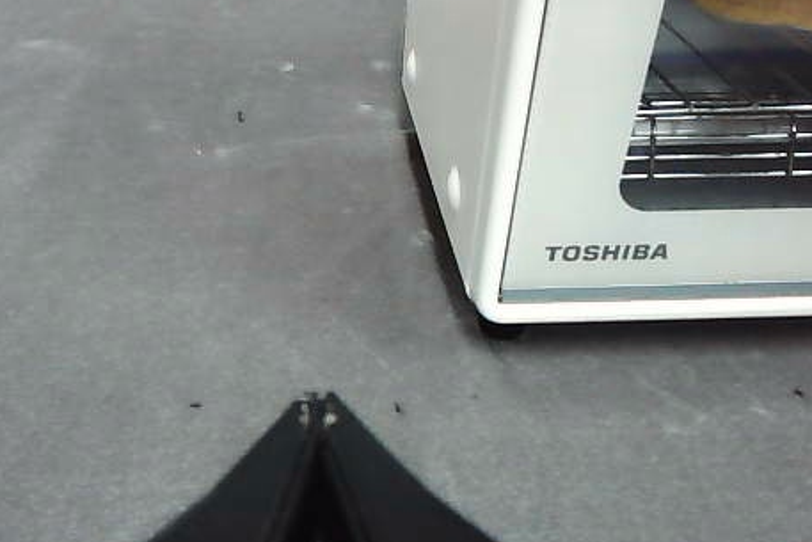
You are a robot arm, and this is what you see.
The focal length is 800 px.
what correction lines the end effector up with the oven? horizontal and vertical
Right: 9.0 centimetres, up: 3.8 centimetres
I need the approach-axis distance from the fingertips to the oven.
Approximately 12.9 centimetres
